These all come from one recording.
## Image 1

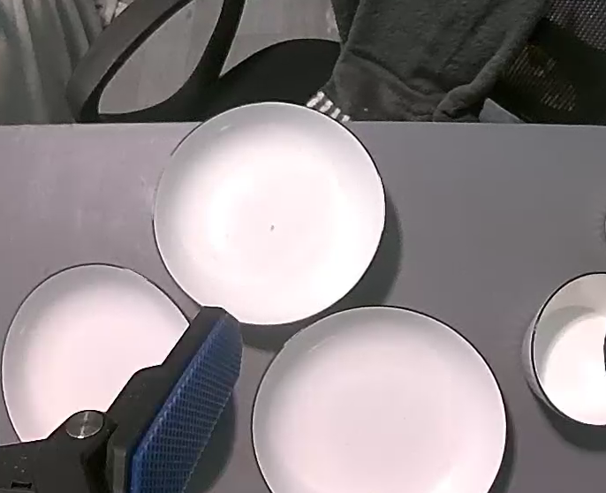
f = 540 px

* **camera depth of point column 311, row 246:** 40 cm
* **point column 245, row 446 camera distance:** 37 cm
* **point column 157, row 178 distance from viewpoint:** 43 cm
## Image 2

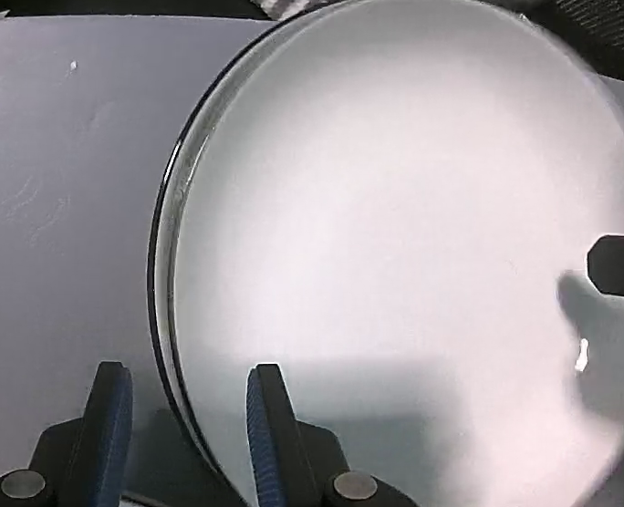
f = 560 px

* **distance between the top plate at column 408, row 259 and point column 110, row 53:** 11 cm
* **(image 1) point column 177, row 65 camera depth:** 122 cm
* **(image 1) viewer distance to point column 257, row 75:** 69 cm
